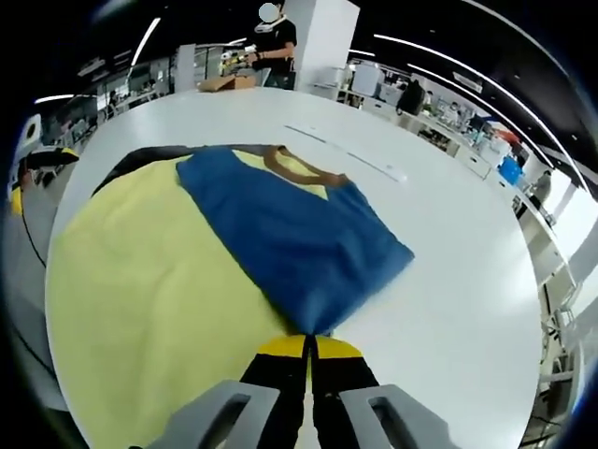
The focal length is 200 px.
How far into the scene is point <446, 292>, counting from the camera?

171 mm

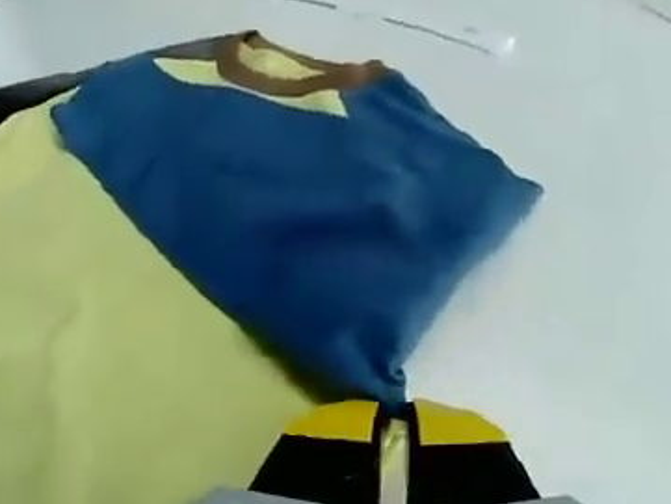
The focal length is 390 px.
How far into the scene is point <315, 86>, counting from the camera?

233 mm

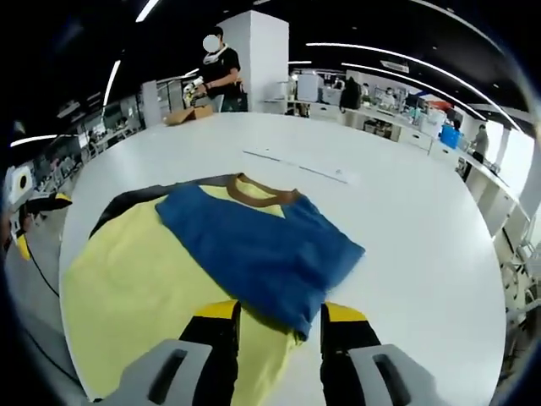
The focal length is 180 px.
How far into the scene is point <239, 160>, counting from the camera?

410 mm

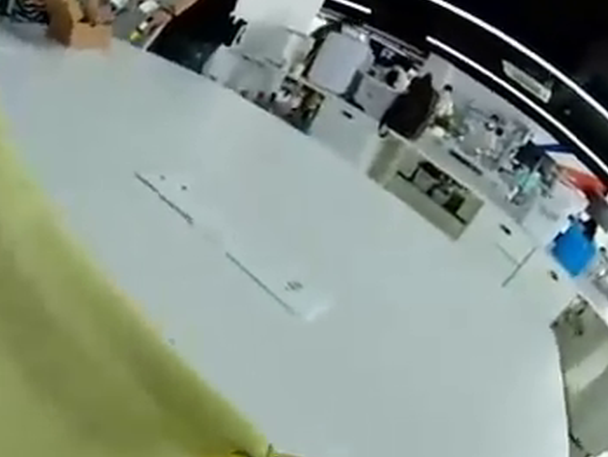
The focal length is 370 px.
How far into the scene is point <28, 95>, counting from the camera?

525 mm

